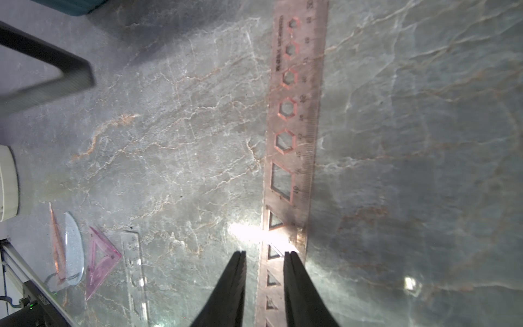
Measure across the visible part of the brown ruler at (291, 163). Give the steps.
Actual size ≈ 3.2 cm
Opposite edges: (264, 161), (313, 165)
Size in pixels = √((313 − 264)² + (165 − 161)²) = 49 px
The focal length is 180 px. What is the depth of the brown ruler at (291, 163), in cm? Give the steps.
Distance from the camera = focal length × actual size ÷ size in pixels = 180 × 3.2 ÷ 49 = 11.8 cm
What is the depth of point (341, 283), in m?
0.109
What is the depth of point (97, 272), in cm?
24.2
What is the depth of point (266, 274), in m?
0.130
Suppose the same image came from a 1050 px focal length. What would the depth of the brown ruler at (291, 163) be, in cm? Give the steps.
Distance from the camera = focal length × actual size ÷ size in pixels = 1050 × 3.2 ÷ 49 = 68.6 cm
